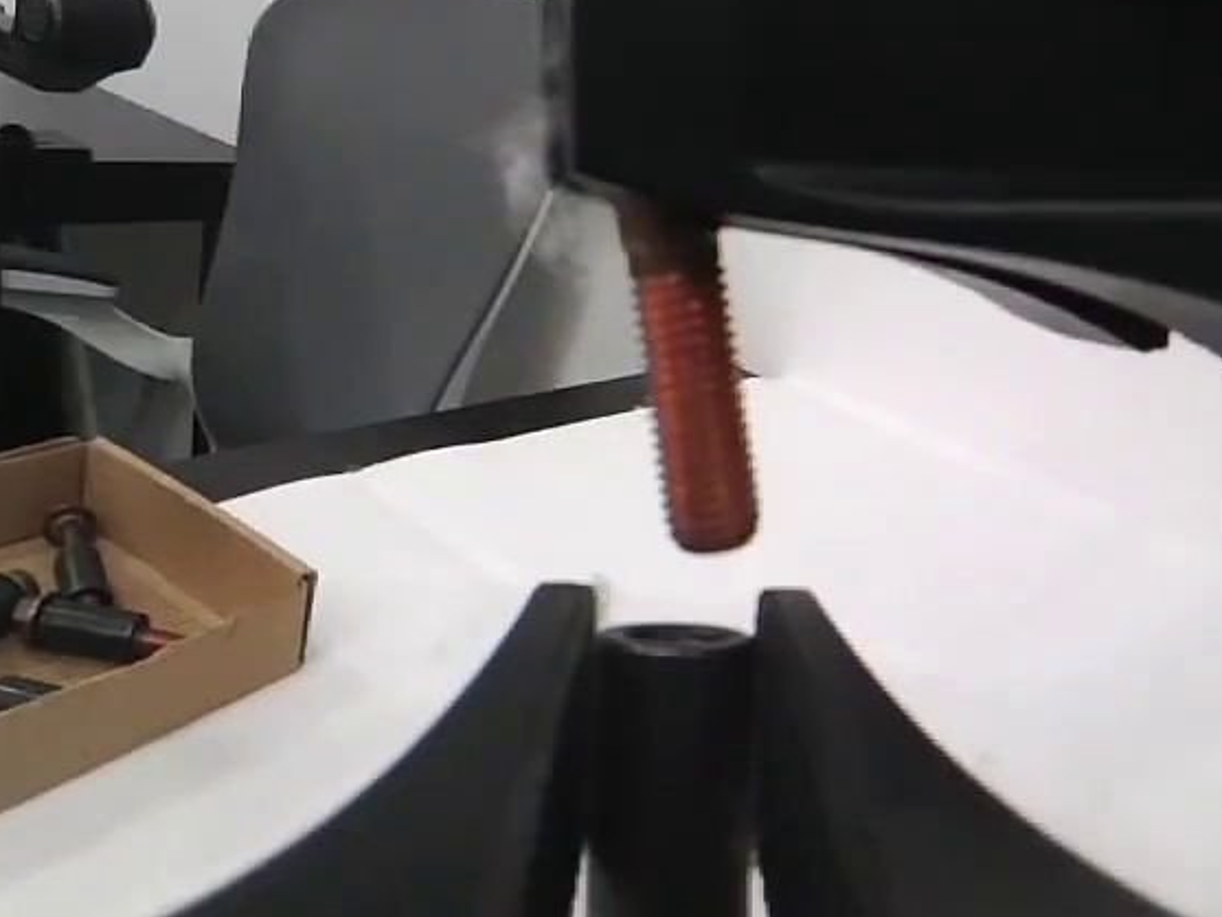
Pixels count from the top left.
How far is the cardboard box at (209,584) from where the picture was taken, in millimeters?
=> About 444 millimeters
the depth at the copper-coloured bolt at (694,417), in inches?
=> About 3.6 inches
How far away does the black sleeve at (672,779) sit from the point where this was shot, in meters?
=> About 0.100 meters
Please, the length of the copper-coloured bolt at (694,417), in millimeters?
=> About 28 millimeters
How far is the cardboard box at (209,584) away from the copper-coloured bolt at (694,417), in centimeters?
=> About 40.6 centimeters
